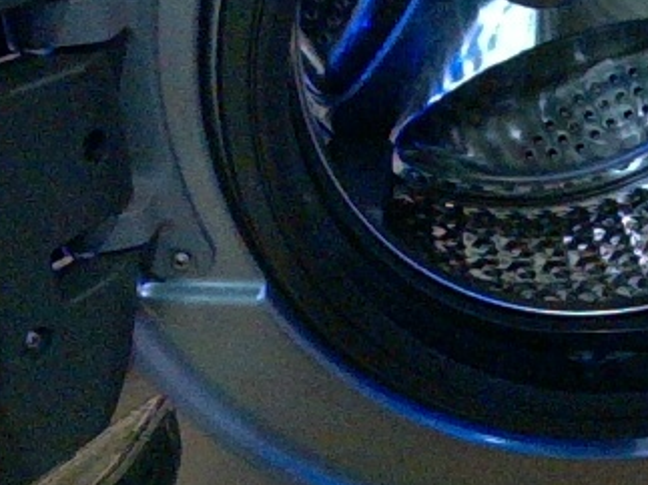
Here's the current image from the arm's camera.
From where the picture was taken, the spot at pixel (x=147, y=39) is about 321 millimeters away.
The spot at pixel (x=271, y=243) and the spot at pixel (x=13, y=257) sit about 118 millimeters from each other.
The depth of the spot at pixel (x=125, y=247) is 345 millimeters.
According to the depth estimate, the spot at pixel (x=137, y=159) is 345 millimeters from the camera.
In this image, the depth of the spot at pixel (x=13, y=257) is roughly 286 millimeters.
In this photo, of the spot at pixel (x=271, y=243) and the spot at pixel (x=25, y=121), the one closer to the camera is the spot at pixel (x=25, y=121).
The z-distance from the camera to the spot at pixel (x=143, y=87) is 331 millimeters.
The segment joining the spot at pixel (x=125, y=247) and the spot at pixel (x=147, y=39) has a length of 85 millimeters.
